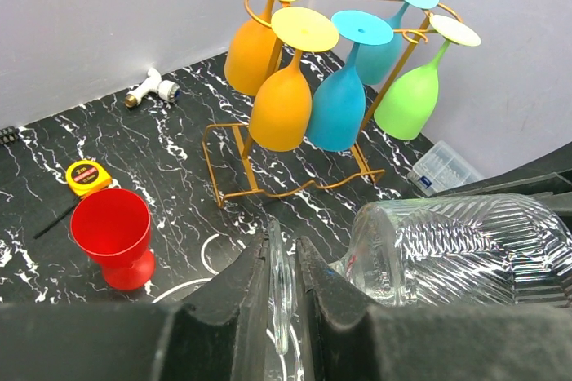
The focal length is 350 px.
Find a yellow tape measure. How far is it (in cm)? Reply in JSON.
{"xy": [84, 174], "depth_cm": 56.5}
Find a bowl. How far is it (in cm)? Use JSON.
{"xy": [471, 253], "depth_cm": 12.7}
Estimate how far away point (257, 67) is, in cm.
49.2
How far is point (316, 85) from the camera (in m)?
0.865
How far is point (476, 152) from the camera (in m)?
0.815
